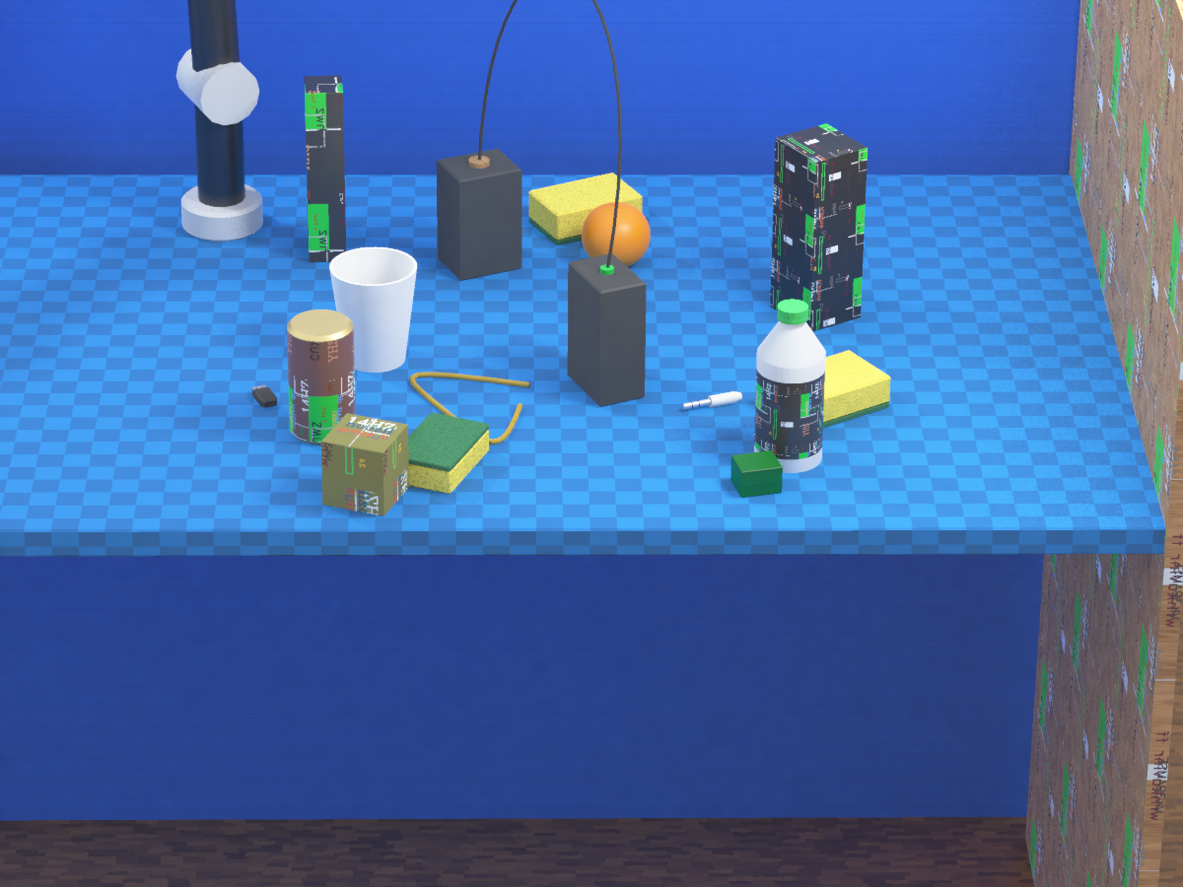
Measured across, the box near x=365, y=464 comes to 9 centimeters.
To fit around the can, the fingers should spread 7 centimeters.
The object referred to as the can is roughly 13 centimeters long.
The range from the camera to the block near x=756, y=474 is 430 centimeters.
